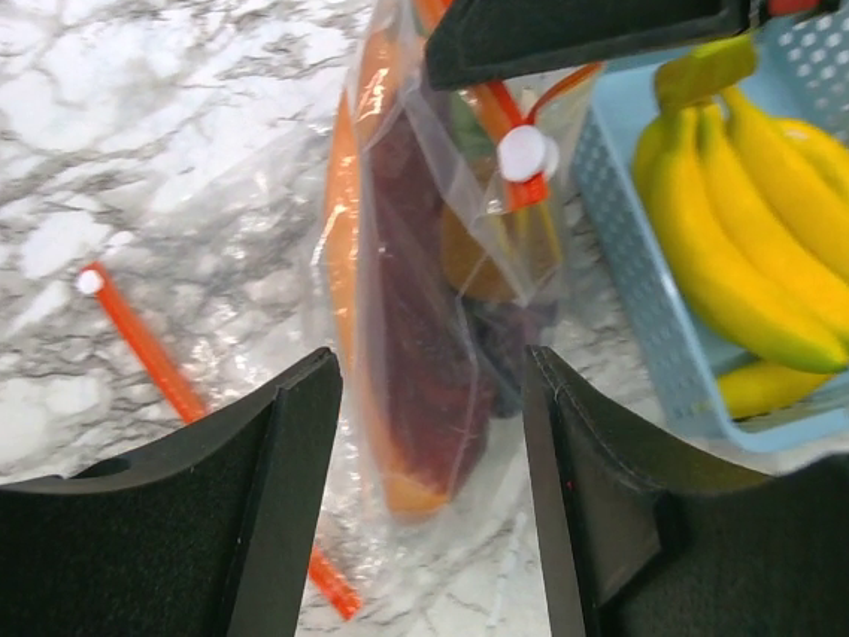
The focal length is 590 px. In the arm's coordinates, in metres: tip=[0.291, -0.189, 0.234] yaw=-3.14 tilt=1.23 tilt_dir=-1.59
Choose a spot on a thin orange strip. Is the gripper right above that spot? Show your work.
Thin orange strip: at (141, 343)
Going straight down, the gripper lands at: (423, 444)
Offset right in the image: about -0.171 m
Offset up in the image: about 0.056 m
Image right, in the arm's axes = (cos(yaw), sin(yaw)) = (cos(-3.14), sin(-3.14)) = (-1.000, -0.002)
Image up, in the arm's axes = (-sin(yaw), cos(yaw)) = (0.002, -1.000)
Move = offset right * image right + offset up * image up = -0.171 * (-1.000, -0.002) + 0.056 * (0.002, -1.000) = (0.171, -0.056) m
Target = tip + move = (0.291, -0.189) + (0.171, -0.056) = (0.462, -0.245) m
Length of the move = sqrt(0.171^2 + (-0.056)^2) = 0.180 m
Lined up (within 0.02 m)? 0.180 >= 0.02, so no
